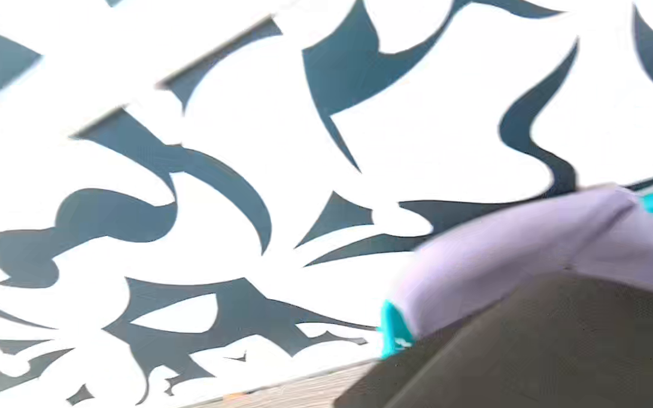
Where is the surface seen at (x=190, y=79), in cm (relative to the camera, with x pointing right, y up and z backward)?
(-9.1, 7.6, -28.8)

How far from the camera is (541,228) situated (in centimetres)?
35.5

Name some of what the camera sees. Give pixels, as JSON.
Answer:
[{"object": "lavender skirt", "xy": [537, 264]}]

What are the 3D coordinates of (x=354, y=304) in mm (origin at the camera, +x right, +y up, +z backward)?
(33, -116, -478)

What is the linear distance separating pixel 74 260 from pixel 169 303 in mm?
106

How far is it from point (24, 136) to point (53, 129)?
0.02 meters

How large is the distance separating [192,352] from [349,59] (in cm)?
44.5

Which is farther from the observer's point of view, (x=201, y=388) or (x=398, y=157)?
(x=201, y=388)

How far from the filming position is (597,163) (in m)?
0.34

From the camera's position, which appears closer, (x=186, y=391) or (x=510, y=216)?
(x=510, y=216)

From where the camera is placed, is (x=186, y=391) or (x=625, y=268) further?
(x=186, y=391)

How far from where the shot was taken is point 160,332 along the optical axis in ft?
1.69

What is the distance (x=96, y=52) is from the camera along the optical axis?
0.841ft

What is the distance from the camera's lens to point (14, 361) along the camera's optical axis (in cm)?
55.9

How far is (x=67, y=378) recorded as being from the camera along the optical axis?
59.9 cm

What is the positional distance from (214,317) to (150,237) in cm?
14.6

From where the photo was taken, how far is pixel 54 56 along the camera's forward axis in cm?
27.2

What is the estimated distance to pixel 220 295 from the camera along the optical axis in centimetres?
46.3
